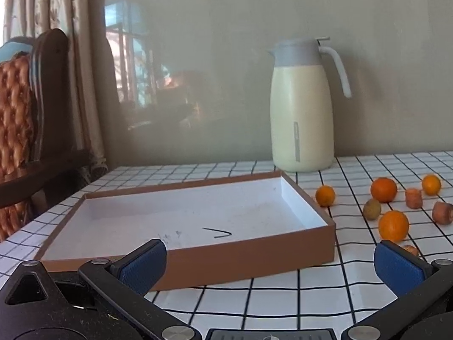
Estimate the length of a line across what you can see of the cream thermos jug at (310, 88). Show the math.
Actual size ≈ 27.2 cm
Opposite edges: (310, 39), (310, 171)
Size in the image = 171 − 39 = 132 px
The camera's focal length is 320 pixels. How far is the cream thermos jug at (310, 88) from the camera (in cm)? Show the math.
Depth = focal length × actual size / size in the image = 320 × 27.2 / 132 = 65.9 cm
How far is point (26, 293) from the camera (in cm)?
6.8
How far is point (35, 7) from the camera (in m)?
0.648
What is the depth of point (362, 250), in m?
0.353
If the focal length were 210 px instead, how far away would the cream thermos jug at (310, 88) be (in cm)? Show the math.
Depth = focal length × actual size / size in the image = 210 × 27.2 / 132 = 43.3 cm
